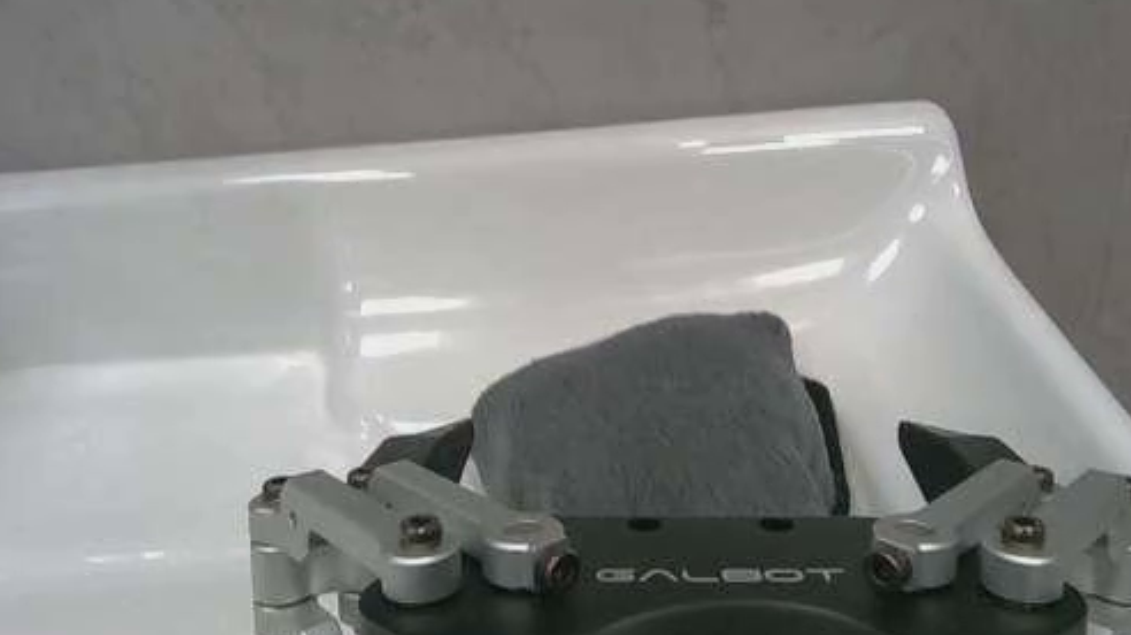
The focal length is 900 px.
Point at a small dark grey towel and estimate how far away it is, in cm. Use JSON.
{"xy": [683, 415], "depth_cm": 21.8}
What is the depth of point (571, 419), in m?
0.226
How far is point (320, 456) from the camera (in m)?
0.287
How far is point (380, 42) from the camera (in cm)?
30.8
